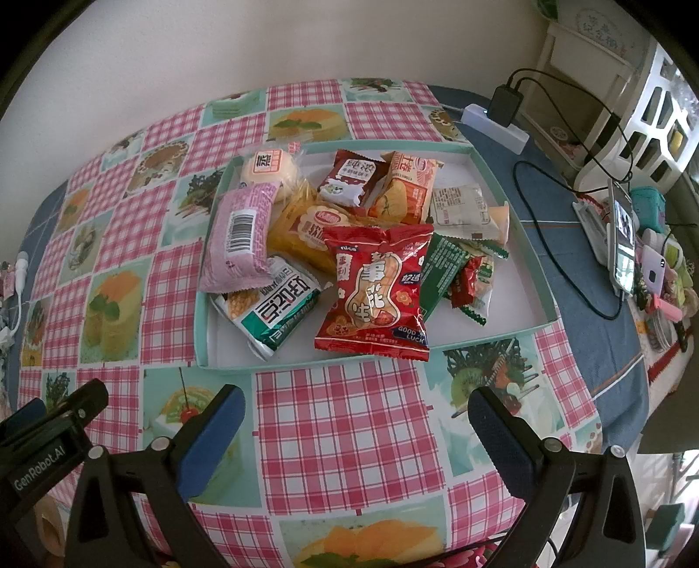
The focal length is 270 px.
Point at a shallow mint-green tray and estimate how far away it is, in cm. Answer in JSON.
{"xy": [527, 251], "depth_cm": 21.6}
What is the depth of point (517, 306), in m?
0.213
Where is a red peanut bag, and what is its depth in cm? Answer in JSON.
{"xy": [376, 297], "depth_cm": 15.2}
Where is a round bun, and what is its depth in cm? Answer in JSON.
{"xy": [269, 168], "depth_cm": 21.4}
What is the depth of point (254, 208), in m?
0.183
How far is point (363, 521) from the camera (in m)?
0.138
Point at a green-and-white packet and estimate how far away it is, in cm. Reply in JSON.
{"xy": [275, 313], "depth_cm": 17.9}
